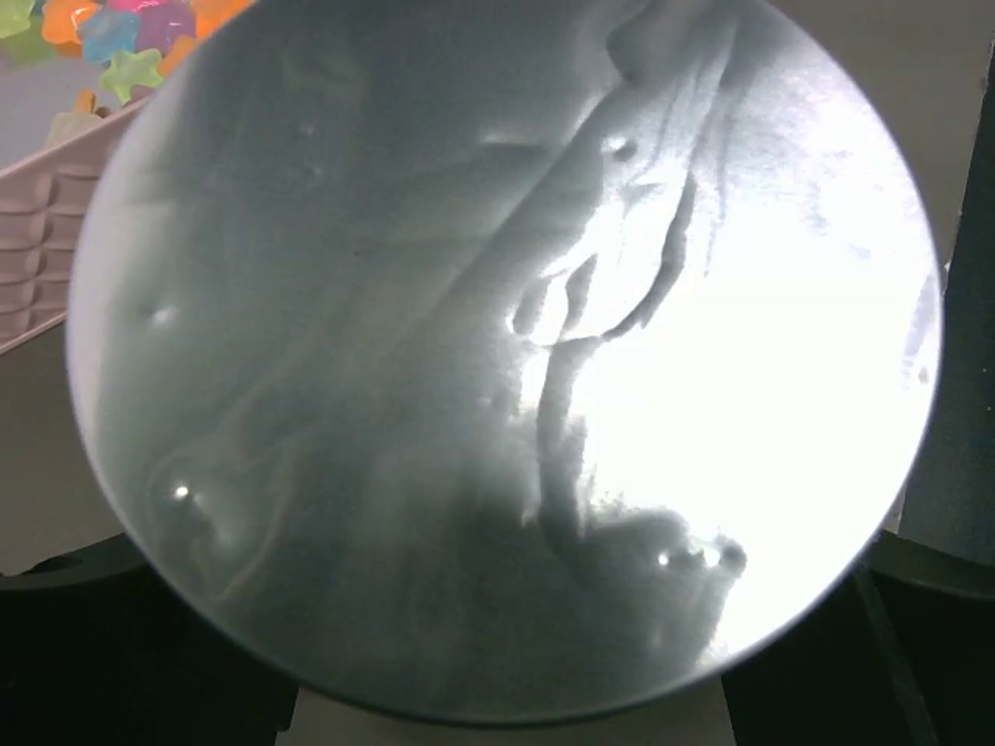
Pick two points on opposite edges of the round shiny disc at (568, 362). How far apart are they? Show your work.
Actual size ≈ 8.3 cm
Endpoints: (69, 362), (939, 362)
Size in the image = 939 - 69 = 870 px
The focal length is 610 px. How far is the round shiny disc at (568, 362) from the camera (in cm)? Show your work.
Distance from the camera = focal length · actual size / size in the image = 610 · 8.3 / 870 = 5.8 cm
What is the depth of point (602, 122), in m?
0.06
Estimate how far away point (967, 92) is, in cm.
18.2
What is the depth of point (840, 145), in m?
0.06
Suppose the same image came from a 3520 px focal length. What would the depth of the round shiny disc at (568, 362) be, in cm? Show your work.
Distance from the camera = focal length · actual size / size in the image = 3520 · 8.3 / 870 = 33.6 cm
